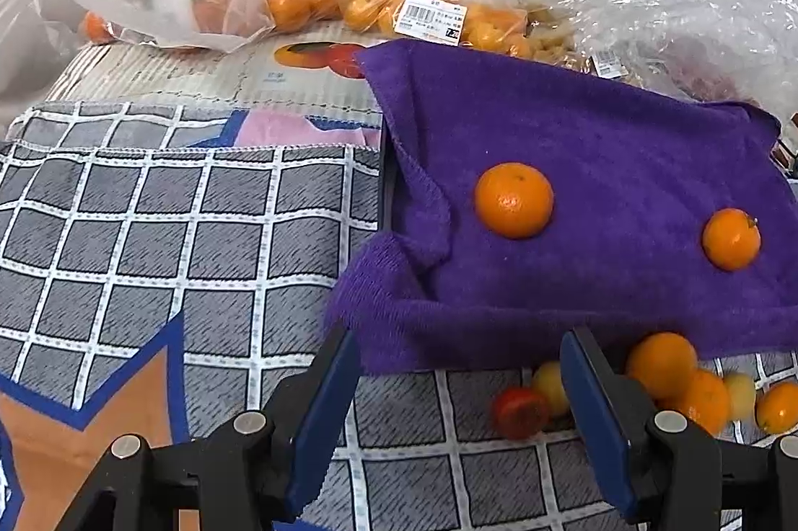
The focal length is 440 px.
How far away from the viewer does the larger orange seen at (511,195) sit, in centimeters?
About 22.3 centimeters.
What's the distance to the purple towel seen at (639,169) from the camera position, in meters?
Looks like 0.312 meters.
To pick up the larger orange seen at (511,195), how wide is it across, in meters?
Something like 0.042 meters.
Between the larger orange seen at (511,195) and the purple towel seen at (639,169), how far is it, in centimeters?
Looks like 14.3 centimeters.
